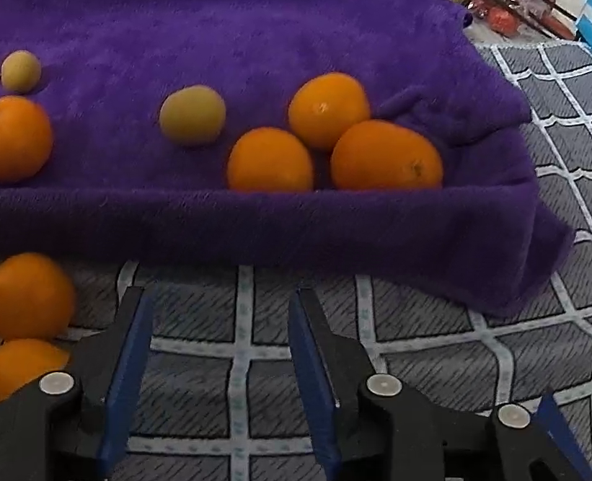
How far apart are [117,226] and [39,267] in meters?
0.030

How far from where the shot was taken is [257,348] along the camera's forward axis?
0.145m

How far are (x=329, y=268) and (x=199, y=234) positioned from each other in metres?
0.048

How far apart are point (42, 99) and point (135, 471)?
7.52 inches

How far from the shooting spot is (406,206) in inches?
5.44

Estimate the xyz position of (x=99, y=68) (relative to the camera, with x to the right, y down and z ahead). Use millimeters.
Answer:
(-108, -96, 218)

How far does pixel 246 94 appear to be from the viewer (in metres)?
0.210

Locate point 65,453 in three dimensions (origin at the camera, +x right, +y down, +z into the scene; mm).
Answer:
(-36, 37, 61)

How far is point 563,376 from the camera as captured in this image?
129mm

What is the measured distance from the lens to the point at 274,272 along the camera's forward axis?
0.517ft

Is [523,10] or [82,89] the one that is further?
[523,10]

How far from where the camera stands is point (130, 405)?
80 millimetres

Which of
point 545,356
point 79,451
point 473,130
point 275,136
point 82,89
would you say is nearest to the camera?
point 79,451

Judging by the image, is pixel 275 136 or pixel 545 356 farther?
pixel 275 136

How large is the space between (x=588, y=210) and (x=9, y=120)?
0.895 feet

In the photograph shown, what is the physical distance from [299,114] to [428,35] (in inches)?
4.01

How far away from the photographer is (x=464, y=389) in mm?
130

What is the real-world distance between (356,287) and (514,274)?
0.059 metres

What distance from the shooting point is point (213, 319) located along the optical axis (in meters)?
0.148

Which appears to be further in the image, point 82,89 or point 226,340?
point 82,89

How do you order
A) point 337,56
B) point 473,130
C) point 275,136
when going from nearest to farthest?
1. point 275,136
2. point 473,130
3. point 337,56

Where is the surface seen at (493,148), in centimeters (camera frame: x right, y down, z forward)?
(8.3, -3.5, 16.9)

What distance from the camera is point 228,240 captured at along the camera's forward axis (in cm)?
14.2
